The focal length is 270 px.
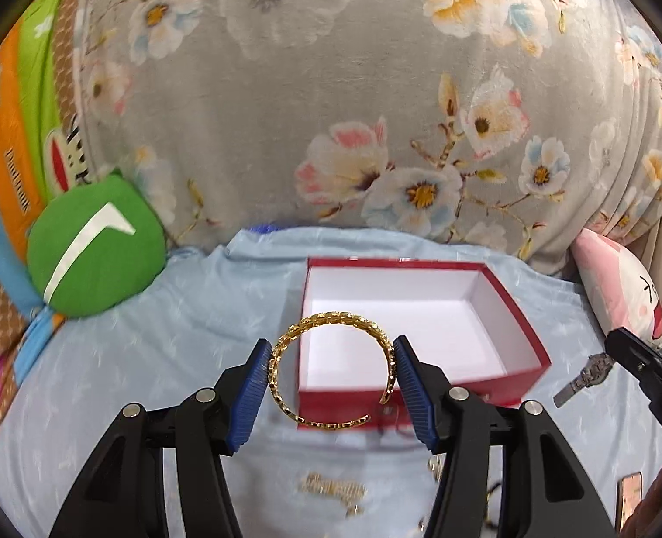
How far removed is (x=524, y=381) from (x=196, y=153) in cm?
66.1

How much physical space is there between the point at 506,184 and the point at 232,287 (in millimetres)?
622

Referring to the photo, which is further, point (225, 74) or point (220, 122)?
point (220, 122)

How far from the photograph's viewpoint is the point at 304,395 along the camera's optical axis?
24.2cm

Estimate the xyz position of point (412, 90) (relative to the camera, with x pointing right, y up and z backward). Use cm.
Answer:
(14.2, 31.2, -37.8)

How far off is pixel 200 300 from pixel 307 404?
12.06 inches

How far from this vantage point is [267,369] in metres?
0.110

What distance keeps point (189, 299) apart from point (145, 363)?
15.7cm

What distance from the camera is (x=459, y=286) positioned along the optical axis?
47.3 centimetres

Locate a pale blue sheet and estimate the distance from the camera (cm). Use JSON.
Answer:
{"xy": [164, 360], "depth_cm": 34.4}

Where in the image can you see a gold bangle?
(330, 369)

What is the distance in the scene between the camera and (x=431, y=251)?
0.545m

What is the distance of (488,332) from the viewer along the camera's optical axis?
413mm

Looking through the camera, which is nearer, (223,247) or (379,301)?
(379,301)

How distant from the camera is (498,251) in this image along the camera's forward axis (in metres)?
0.606

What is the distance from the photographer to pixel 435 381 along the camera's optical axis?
0.081 m

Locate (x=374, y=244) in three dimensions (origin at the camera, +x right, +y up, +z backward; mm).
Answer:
(91, 52, -561)

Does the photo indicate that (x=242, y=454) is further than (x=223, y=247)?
No

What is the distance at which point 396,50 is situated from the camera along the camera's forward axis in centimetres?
32.7
